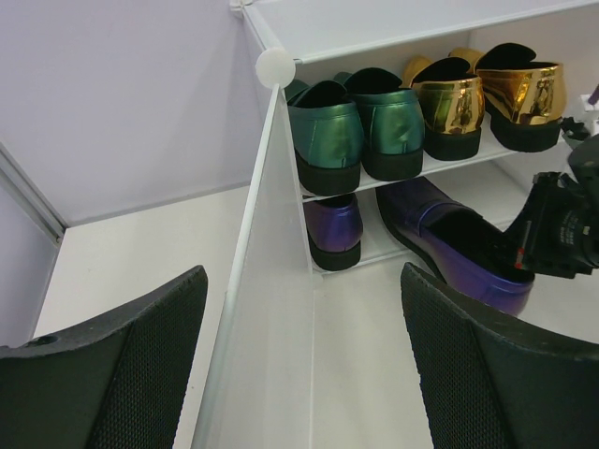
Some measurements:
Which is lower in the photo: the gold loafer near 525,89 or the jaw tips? In the photo, the jaw tips appear lower than the gold loafer near 525,89.
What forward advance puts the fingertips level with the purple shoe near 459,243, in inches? 6.9 inches ahead.
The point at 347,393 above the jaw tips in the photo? No.
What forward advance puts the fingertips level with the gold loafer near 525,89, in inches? 13.0 inches ahead.
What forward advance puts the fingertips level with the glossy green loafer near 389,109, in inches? 11.5 inches ahead.
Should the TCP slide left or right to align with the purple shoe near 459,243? right
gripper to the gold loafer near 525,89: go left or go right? Right for the gold loafer near 525,89.
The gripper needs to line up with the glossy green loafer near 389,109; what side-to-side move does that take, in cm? My estimate is 10.0 centimetres right.
